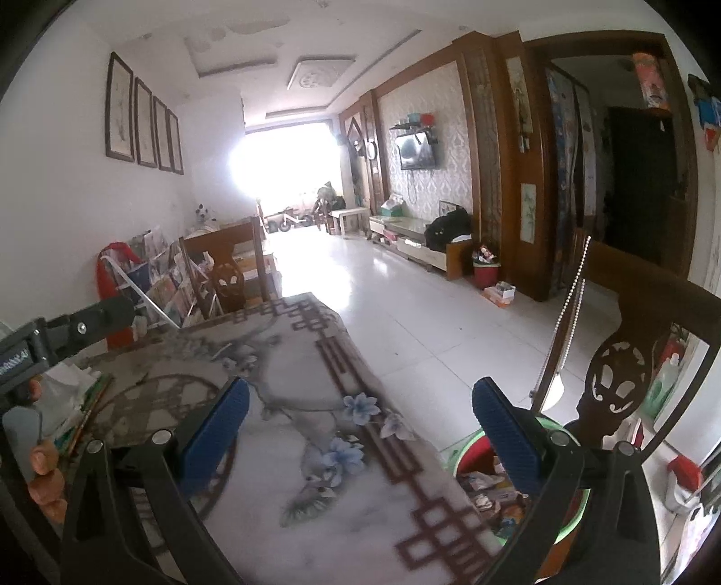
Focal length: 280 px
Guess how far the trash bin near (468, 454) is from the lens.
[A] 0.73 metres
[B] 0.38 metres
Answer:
B
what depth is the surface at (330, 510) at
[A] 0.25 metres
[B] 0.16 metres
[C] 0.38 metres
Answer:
A
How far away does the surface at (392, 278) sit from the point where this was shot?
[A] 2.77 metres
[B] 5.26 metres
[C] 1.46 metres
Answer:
A
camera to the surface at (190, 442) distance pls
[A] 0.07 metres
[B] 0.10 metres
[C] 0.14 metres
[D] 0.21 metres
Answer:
A
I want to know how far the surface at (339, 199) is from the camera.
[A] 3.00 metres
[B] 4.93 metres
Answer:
B
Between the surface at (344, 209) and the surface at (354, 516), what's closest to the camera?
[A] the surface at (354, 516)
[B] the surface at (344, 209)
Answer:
A
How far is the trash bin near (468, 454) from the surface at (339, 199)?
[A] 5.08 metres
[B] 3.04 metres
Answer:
A
